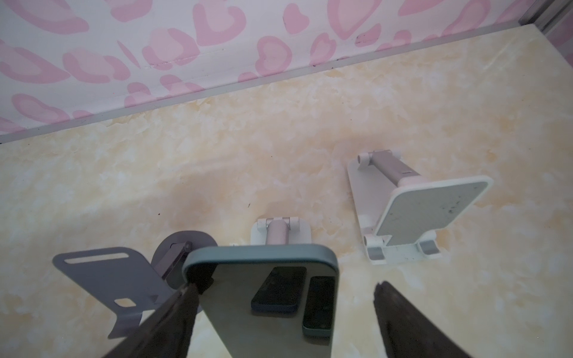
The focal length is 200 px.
measured depth of the empty white stand at (424, 210)	150 millimetres
closest to lens, the spot at (498, 39) or the white phone stand at (280, 232)	the white phone stand at (280, 232)
more distant: the spot at (434, 342) or the teal-edged phone at (269, 309)	the teal-edged phone at (269, 309)
direct distance the white phone stand at (280, 232)–the teal-edged phone at (269, 309)	93 millimetres
